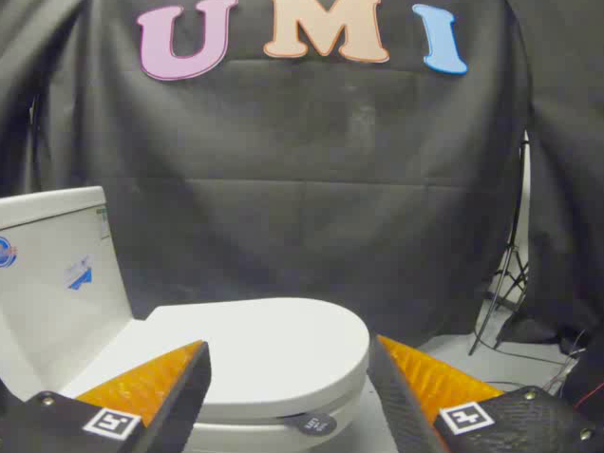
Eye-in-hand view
**Which lies at the greater depth: the tank at column 32, row 283 or point column 354, row 9?
a: point column 354, row 9 b: the tank at column 32, row 283**
a

**Depth reading at point column 42, row 240?
a: 121 cm b: 64 cm c: 229 cm d: 34 cm**
d

**From point column 116, row 105, how far is the tank at column 32, row 283?
a: 66 cm b: 22 cm c: 38 cm d: 13 cm**
a

**how far is point column 201, row 114 from point column 110, row 81 in real life
a: 23 cm b: 34 cm**
b

